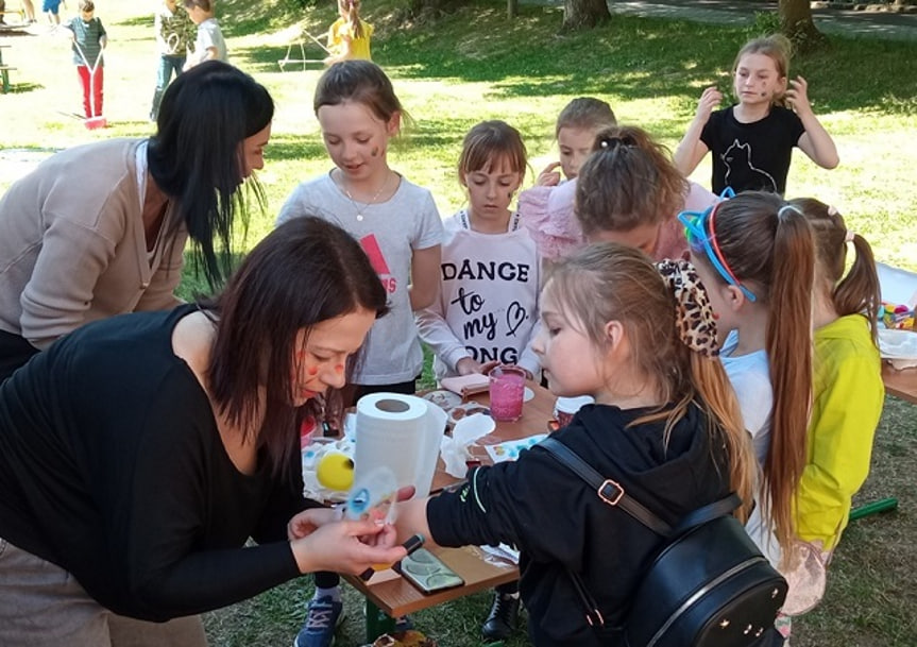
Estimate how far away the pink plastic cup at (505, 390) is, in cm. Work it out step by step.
Edge pixels: (508, 366), (506, 422)
Real size ≈ 14.8 cm
Size in pixels = √((508 - 506)² + (422 - 366)²) = 56 px
Focal length ≈ 930 px
Distance = focal length · real size / size in pixels = 930 · 14.8 / 56 = 245.8 cm
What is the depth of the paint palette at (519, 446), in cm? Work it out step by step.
Edge pixels: (485, 450), (547, 436)
Real size ≈ 15.6 cm
Size in pixels = √((547 - 485)² + (450 - 436)²) = 64 px
Distance = focal length · real size / size in pixels = 930 · 15.6 / 64 = 226.7 cm
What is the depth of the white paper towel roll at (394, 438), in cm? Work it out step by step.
Edge pixels: (416, 396), (417, 496)
Real size ≈ 19.2 cm
Size in pixels = √((417 - 416)² + (496 - 396)²) = 100 px
Distance = focal length · real size / size in pixels = 930 · 19.2 / 100 = 178.6 cm
